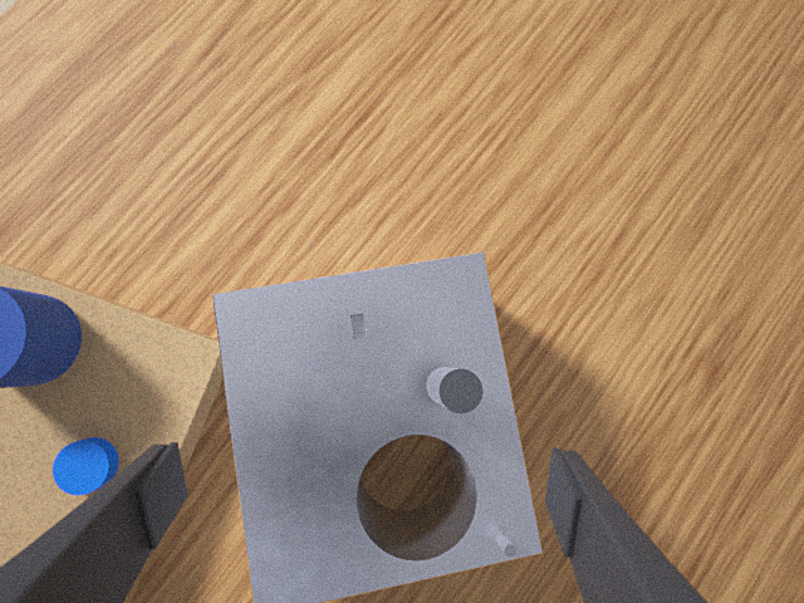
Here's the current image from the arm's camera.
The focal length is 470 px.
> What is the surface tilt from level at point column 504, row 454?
0 deg
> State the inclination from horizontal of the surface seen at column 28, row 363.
90 deg
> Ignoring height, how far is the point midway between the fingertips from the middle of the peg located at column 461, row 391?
34 mm
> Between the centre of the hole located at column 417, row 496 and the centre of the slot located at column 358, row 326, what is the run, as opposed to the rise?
67 mm
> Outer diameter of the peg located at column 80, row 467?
22 mm
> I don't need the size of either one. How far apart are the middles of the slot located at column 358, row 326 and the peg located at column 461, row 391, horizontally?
40 mm
